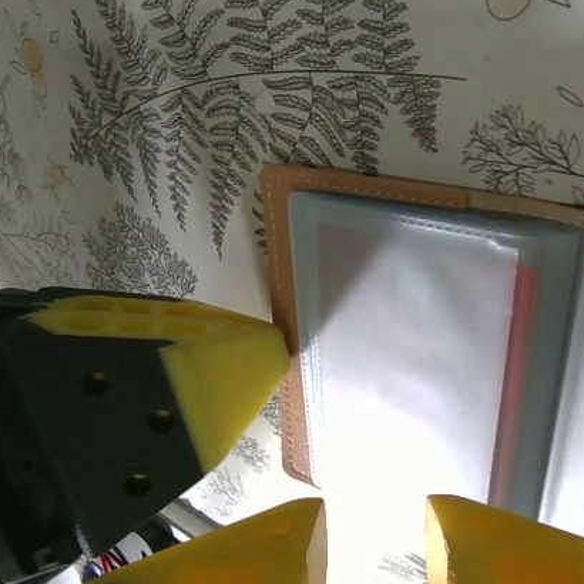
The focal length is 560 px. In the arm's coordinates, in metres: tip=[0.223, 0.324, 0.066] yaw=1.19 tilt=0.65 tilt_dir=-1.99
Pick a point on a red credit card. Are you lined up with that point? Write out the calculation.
Red credit card: at (523, 348)
Spot straight below the gripper: (484, 413)
Error right in the image: about 0.007 m
Error up in the image: about 0.018 m
Image right, in the arm's axes = (cos(yaw), sin(yaw)) = (cos(1.19), sin(1.19)) = (0.372, 0.928)
Image up, in the arm's axes = (-sin(yaw), cos(yaw)) = (-0.928, 0.372)
Move = error right * image right + error up * image up = 0.007 * (0.372, 0.928) + 0.018 * (-0.928, 0.372) = (-0.014, 0.013) m
Target = tip + move = (0.223, 0.324) + (-0.014, 0.013) = (0.209, 0.337) m
Distance to move = sqrt((-0.014)^2 + 0.013^2) = 0.019 m
Lined up (within 0.02 m)? 0.019 < 0.02, so yes
